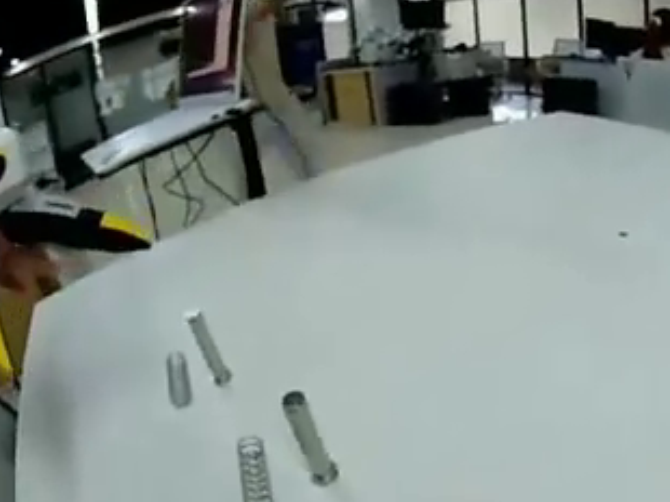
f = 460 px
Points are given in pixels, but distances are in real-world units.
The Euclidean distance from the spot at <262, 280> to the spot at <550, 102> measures 459.6 cm.
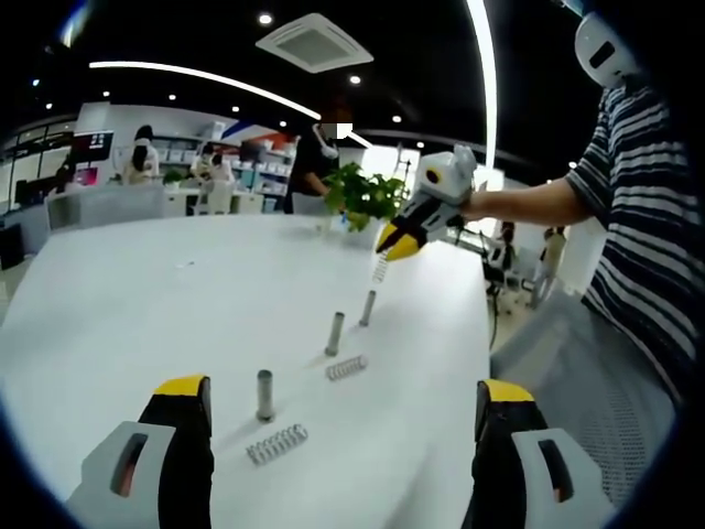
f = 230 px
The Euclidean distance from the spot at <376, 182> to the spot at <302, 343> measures 71.6 cm.
